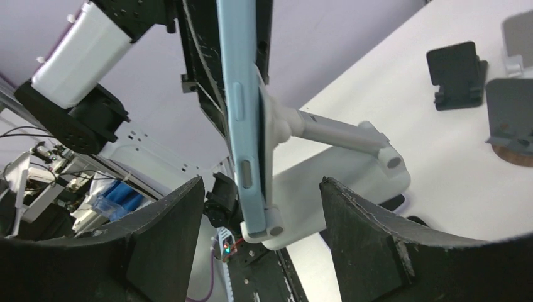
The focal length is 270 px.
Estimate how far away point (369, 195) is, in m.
0.18
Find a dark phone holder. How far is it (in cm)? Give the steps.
Position in the image: (457, 70)
Edges: (454, 44), (465, 107)
Span in pixels = √((465 − 454)² + (107 − 44)²) = 64 px
Real span ≈ 11.1 cm
Distance = focal length × real span ÷ span in pixels = 270 × 11.1 ÷ 64 = 46.8 cm
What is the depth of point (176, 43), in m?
0.68
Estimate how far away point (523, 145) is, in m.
0.35
